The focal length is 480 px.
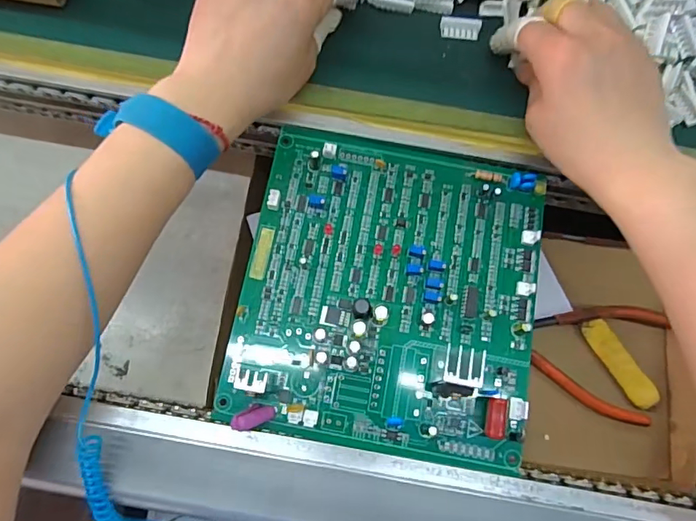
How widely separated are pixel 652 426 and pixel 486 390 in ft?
0.63

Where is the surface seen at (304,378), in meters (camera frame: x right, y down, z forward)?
(-0.026, 0.069, 0.283)

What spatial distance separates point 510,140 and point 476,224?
0.06 metres

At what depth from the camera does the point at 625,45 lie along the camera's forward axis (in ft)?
0.85

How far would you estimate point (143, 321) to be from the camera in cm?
39.0

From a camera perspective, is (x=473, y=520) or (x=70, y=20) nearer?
(x=473, y=520)

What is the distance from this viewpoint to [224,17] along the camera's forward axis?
0.854 feet

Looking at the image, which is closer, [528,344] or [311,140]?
[528,344]

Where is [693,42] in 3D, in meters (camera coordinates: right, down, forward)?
(0.239, -0.151, 0.335)

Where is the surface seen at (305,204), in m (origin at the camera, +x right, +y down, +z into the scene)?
(-0.027, -0.036, 0.309)

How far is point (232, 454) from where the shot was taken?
0.26m

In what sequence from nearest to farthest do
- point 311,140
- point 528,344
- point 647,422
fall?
point 528,344
point 311,140
point 647,422

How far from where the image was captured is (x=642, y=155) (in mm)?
249

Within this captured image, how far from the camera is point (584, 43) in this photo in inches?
10.02

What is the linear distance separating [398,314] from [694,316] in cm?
15.2

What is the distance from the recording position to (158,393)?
37.4cm

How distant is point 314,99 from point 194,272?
0.18 metres

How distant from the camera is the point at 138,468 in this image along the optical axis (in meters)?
0.26

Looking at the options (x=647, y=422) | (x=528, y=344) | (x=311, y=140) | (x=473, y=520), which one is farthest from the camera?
(x=647, y=422)

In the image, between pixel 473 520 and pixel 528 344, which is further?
pixel 528 344

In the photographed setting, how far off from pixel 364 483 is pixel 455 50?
0.928ft

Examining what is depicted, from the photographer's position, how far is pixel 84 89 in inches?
12.80

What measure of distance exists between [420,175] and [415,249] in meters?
0.05
